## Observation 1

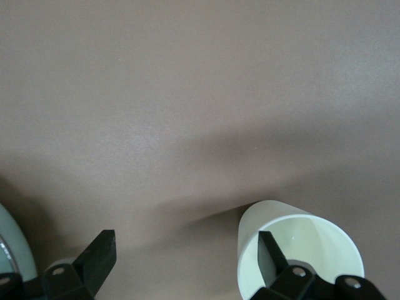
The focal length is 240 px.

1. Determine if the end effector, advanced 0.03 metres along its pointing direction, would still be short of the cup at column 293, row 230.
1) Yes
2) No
1)
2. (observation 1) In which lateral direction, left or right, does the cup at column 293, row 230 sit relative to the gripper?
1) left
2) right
2)
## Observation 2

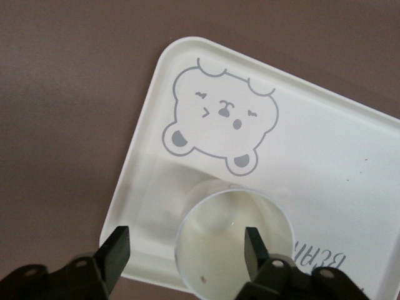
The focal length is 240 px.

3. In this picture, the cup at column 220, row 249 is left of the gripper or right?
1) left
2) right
2)
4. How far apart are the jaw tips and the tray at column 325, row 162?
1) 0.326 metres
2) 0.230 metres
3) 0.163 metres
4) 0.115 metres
3)
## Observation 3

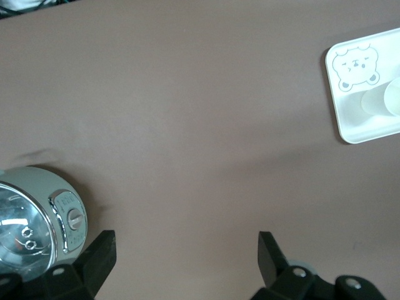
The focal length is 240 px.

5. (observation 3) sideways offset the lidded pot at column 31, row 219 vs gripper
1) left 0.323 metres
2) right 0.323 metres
1)
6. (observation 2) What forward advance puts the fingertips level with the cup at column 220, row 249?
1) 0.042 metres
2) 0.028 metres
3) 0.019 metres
1)
